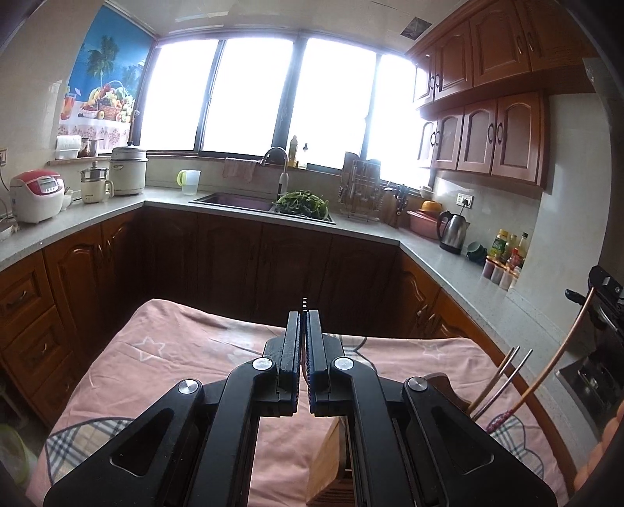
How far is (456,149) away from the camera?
105.5cm

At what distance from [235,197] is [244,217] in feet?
1.53

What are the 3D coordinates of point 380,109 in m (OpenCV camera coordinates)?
(0.646, -1.188, 1.617)

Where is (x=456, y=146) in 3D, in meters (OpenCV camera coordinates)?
(0.889, -0.620, 1.054)

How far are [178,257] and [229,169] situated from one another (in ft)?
2.40

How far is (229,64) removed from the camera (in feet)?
4.81

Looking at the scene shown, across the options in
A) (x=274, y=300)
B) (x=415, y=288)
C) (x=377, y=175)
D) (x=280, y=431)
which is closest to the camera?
(x=280, y=431)

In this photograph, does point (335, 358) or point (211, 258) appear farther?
point (211, 258)

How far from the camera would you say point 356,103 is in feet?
5.27

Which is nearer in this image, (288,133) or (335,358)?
(335,358)

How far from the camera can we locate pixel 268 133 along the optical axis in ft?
5.56

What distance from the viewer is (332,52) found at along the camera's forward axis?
1.44m

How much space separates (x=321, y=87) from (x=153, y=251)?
1.69 m

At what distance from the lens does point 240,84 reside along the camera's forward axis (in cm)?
154.3

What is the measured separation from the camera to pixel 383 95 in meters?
1.57

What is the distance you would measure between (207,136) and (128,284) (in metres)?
1.30

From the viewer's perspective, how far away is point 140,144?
1655 millimetres

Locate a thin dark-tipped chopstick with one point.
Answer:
[304, 302]

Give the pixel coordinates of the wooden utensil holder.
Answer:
(326, 464)
